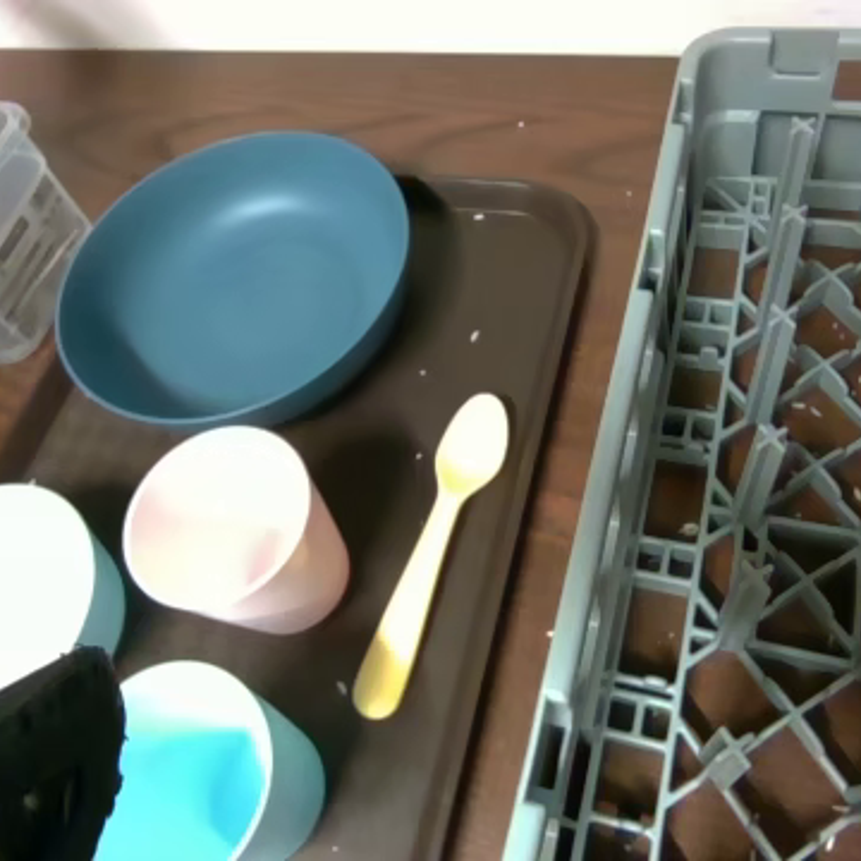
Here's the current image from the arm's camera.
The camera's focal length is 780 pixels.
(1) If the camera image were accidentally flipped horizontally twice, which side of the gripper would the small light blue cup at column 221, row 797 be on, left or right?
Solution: left
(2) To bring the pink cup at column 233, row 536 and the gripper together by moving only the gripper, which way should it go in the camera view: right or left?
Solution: left
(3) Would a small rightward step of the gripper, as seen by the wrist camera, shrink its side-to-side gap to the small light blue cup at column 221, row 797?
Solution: no
